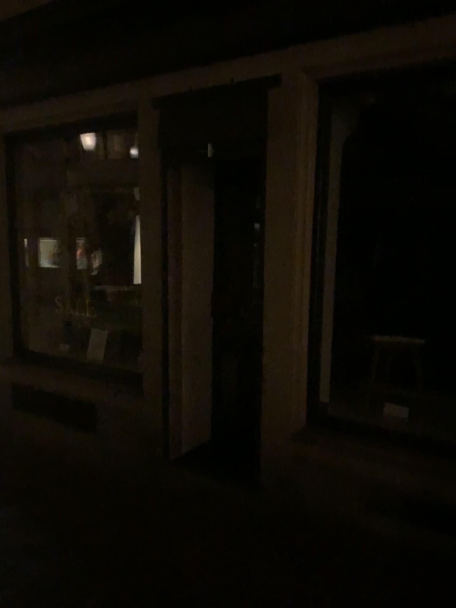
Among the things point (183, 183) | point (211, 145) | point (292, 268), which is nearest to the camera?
point (292, 268)

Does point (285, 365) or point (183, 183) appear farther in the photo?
point (183, 183)

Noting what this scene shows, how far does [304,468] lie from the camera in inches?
117

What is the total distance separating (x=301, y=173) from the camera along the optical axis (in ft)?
9.32

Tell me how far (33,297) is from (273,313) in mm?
2751

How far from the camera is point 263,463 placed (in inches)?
124

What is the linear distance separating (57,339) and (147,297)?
1.74 m

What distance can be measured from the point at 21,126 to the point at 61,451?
265 centimetres

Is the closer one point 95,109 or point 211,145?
point 211,145

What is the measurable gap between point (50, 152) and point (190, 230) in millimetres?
1666

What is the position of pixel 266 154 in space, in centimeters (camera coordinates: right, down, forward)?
(23, -83, 292)

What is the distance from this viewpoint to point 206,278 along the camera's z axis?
3832 mm

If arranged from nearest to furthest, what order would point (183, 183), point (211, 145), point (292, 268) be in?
point (292, 268) → point (211, 145) → point (183, 183)

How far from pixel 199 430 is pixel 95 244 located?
1.96 m

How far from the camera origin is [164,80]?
127 inches

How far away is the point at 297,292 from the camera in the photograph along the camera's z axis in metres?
2.93

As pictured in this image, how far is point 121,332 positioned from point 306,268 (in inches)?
89.1

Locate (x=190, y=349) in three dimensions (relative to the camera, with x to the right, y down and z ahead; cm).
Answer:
(-28, 39, 380)

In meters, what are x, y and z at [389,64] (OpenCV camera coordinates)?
(0.80, -1.15, 2.50)

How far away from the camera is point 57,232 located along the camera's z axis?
15.2 feet

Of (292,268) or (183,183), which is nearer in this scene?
(292,268)

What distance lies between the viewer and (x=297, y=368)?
301 centimetres

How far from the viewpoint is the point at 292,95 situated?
9.12 feet
